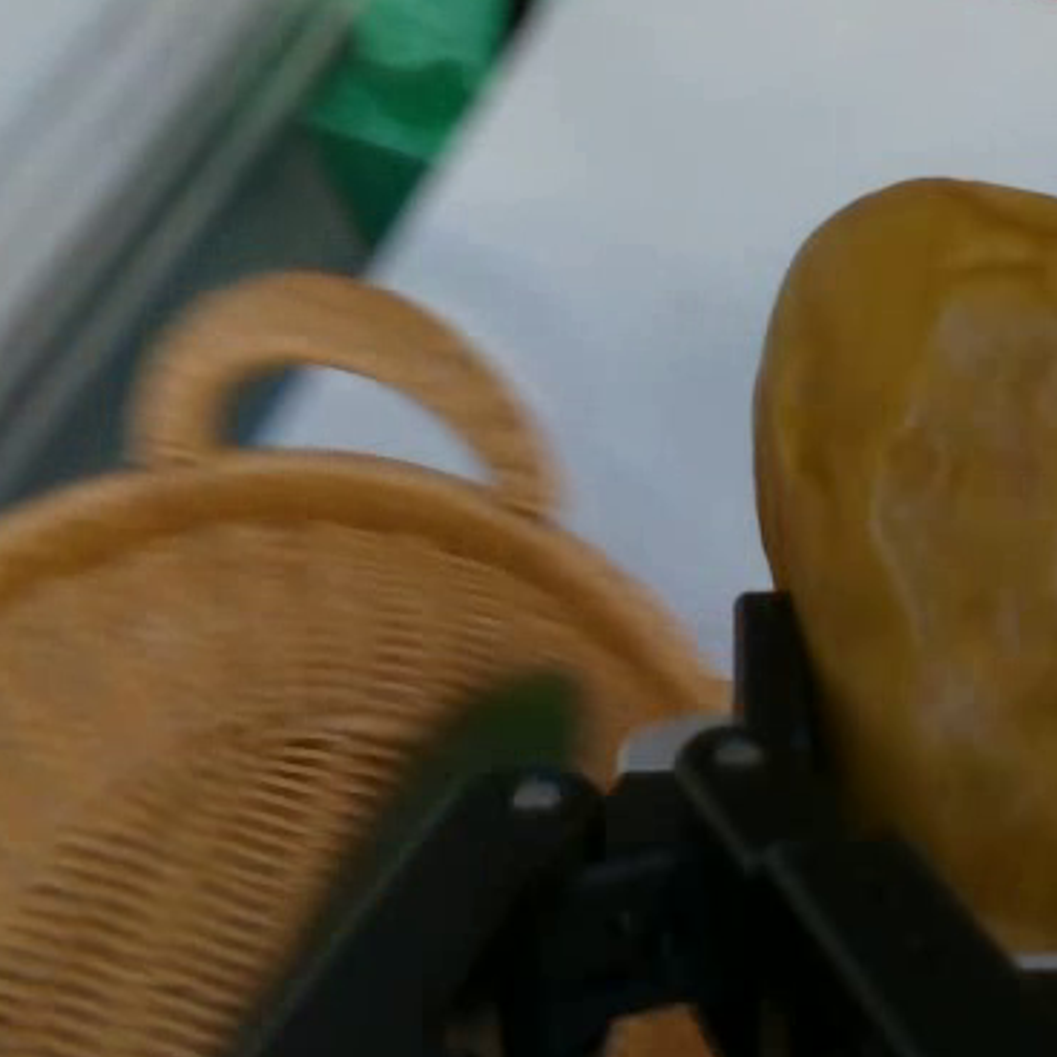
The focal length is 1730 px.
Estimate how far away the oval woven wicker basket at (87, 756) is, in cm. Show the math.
Real size: about 12.7 cm
Edge pixels: (1, 520), (296, 941)
Size in pixels = sqrt((296 - 1)^2 + (941 - 520)^2) = 514 px
Depth = focal length * real size / size in pixels = 1730 * 12.7 / 514 = 42.7 cm
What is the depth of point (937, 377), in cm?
15.9
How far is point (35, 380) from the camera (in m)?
0.631
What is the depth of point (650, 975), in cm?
12.8
